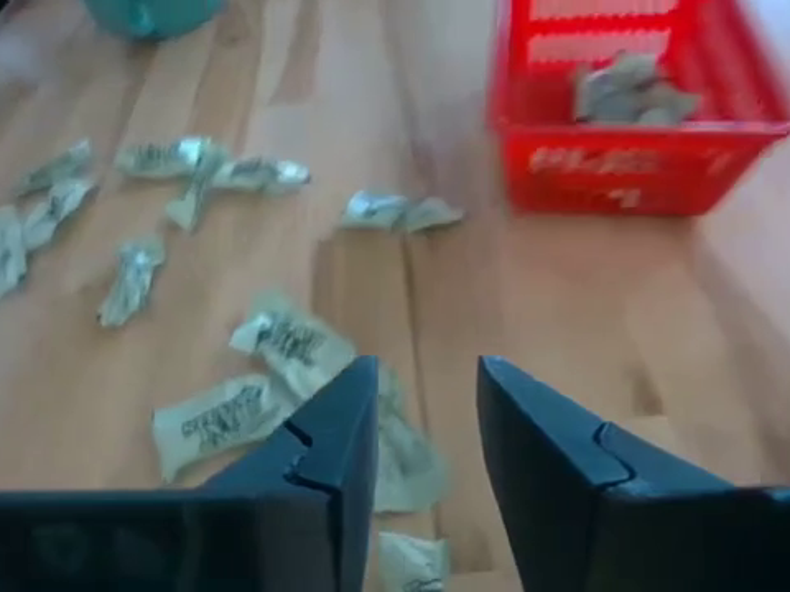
Relative to the end effector, the red basket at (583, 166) falls on the right.
In the plane at right angles to the fingers, the tool must move to align with the crinkled green-and-white packet at (412, 558) by 3mm to the left and 85mm down.
Along where the gripper points, the separation between its tips and the crinkled green-and-white packet at (412, 558) is 36mm.
From the hand camera's perspective, the red basket is offset from the gripper centerline by 27mm up.
